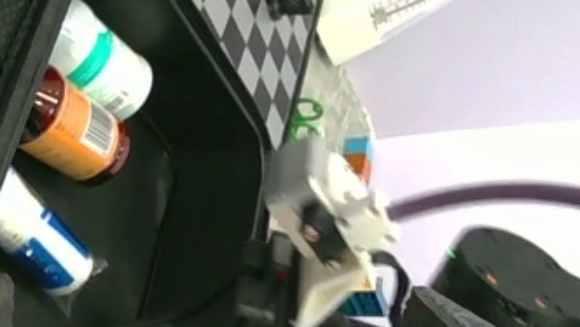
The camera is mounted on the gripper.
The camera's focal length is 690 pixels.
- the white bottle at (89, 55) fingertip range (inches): 9.8
